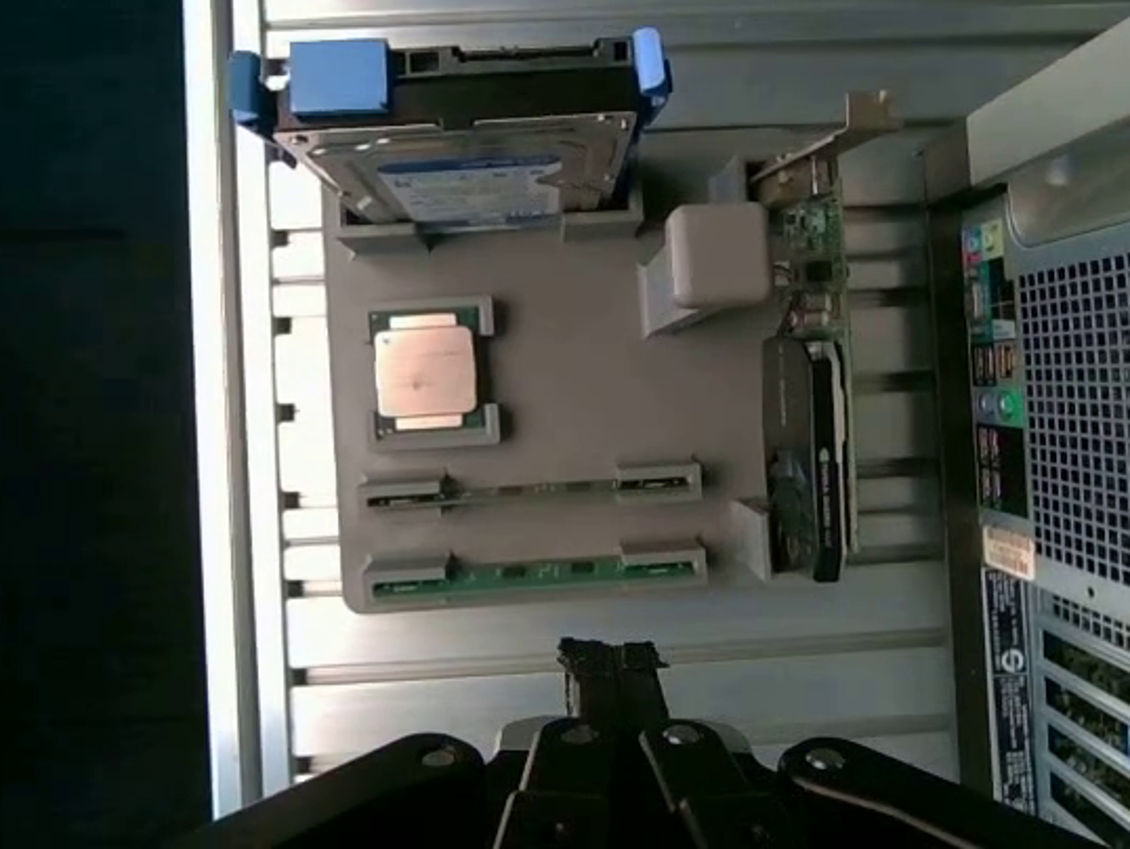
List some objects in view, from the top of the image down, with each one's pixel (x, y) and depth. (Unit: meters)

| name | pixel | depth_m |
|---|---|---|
| hard drive | [444, 137] | 0.235 |
| CPU processor | [429, 383] | 0.356 |

